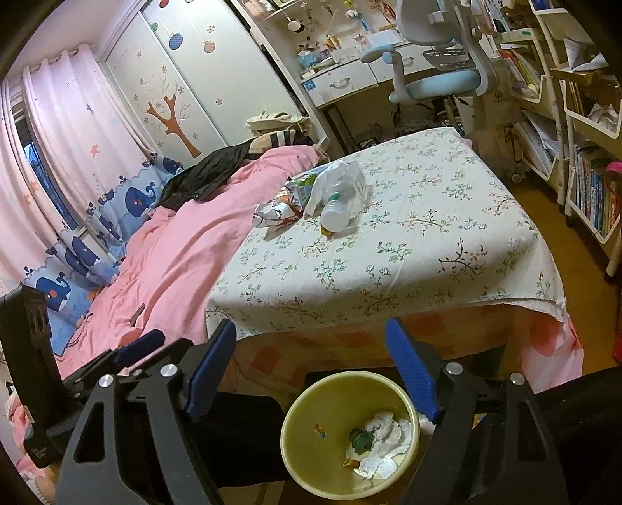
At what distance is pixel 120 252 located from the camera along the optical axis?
1168mm

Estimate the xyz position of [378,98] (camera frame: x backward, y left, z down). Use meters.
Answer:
(-1.483, -0.526, -1.266)

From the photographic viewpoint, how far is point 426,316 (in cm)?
28.3

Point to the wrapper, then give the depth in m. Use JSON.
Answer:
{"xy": [273, 212], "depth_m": 0.439}

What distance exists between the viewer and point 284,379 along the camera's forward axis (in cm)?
49.3

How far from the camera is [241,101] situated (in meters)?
1.257

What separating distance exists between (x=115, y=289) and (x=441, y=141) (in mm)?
1363

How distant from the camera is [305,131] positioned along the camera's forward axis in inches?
48.01

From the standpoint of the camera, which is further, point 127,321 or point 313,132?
point 313,132

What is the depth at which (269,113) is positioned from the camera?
128.4 centimetres

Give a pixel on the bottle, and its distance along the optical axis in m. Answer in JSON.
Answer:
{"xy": [338, 201], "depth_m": 0.334}

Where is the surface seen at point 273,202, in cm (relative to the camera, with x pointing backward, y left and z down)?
(-48.5, 7.8, -12.2)

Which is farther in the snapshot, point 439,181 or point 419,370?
point 439,181

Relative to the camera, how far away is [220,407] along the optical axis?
0.331m

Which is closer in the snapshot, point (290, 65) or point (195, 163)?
point (290, 65)

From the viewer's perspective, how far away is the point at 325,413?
1.300ft

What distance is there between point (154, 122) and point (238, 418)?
6.899 ft

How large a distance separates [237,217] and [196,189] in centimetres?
73.0

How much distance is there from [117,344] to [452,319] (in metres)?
0.565
